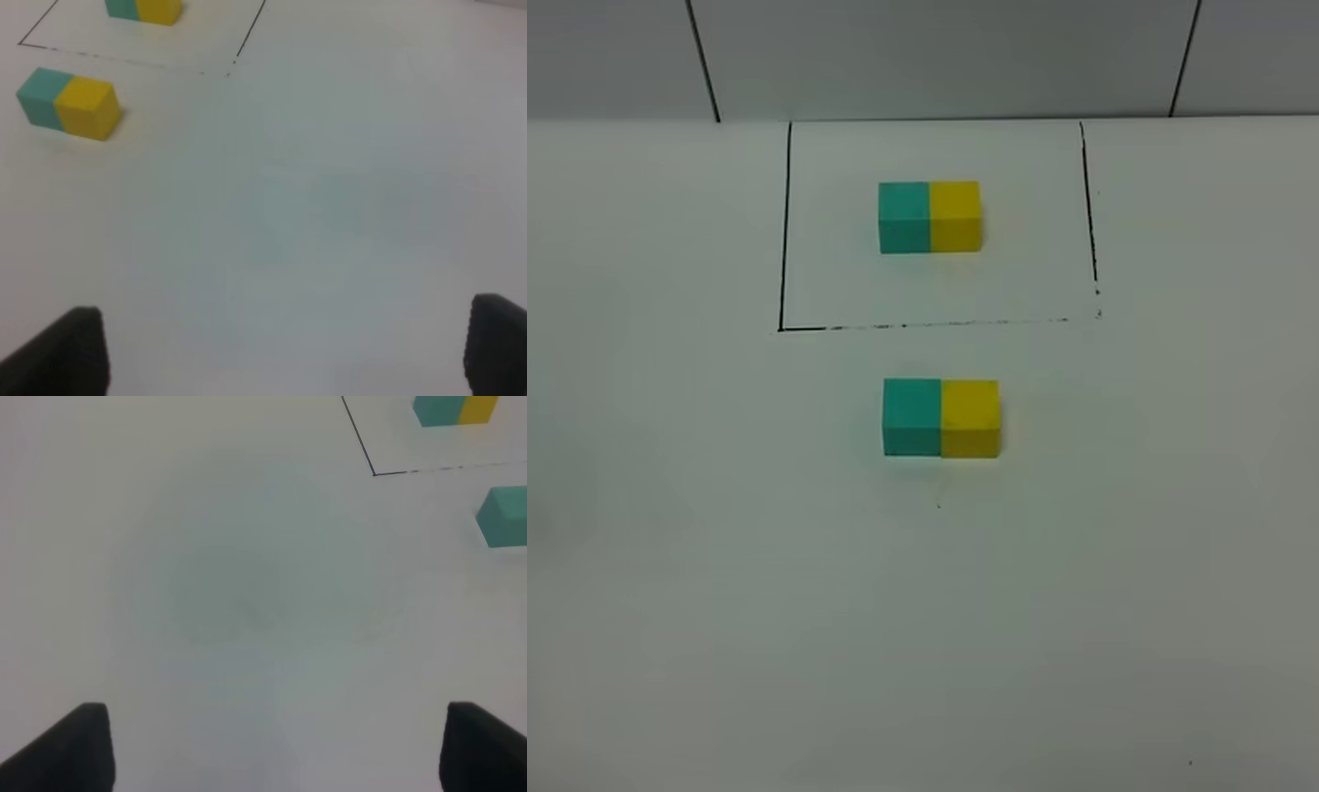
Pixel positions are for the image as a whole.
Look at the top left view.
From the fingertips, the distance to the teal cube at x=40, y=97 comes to 376 millimetres.
